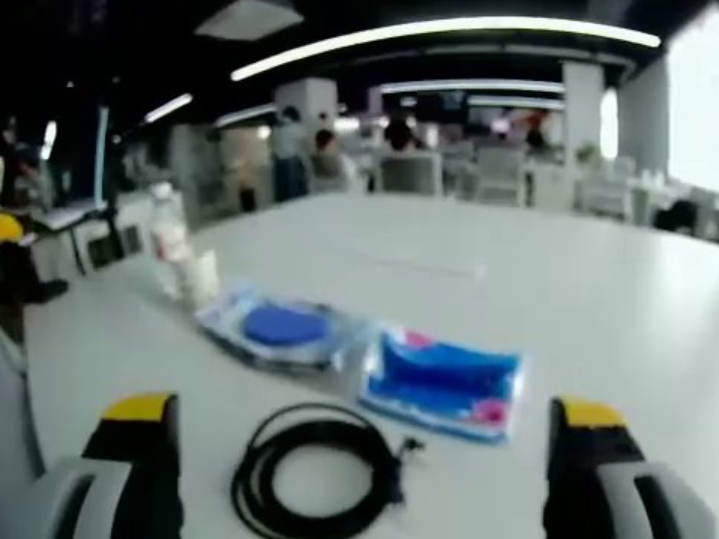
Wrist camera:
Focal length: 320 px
Distance of point (356,460) from the lens?
1. 0.202 meters
2. 0.285 meters
3. 0.401 meters
1.

What distance is the packet at (443,383) from the camera at?
1. 0.036 meters
2. 0.253 meters
3. 0.069 meters
4. 0.133 meters
2.

How far does the camera sit from point (400,341)?
1. 0.285 meters
2. 0.165 meters
3. 0.095 meters
1.

Check if point (538,365) is closer to camera than point (539,200).
1. Yes
2. No
1.

From the camera's viewpoint, is point (610,329) closer in than point (388,388)?
1. No
2. Yes
1.

How far into the scene is point (218,359), counting from the camera?
1. 0.313 meters
2. 0.158 meters
3. 0.222 meters
4. 0.113 meters
1.

